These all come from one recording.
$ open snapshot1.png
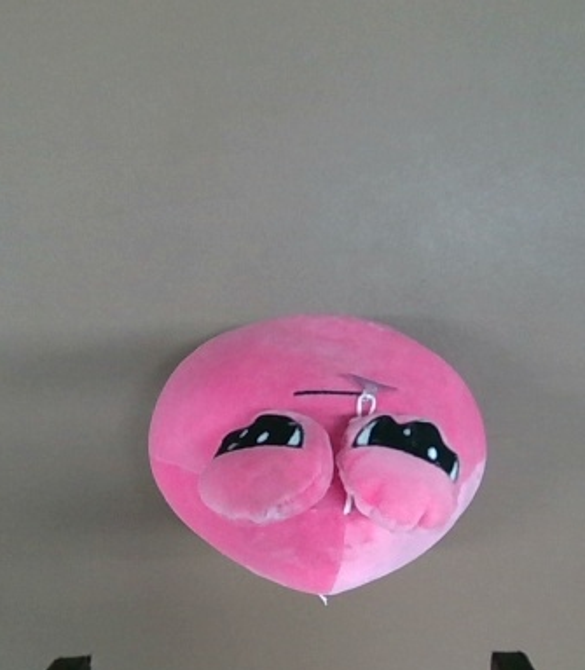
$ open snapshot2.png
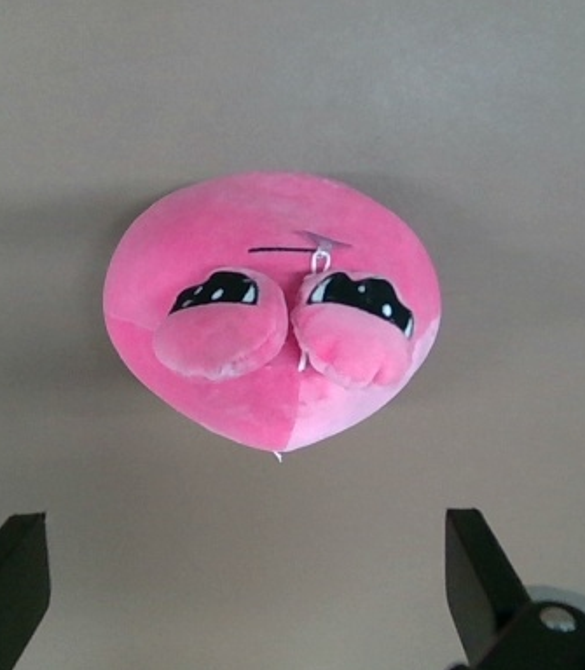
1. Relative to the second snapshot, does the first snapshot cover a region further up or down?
up
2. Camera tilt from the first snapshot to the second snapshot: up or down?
down
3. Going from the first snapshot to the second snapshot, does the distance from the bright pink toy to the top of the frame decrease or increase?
decrease
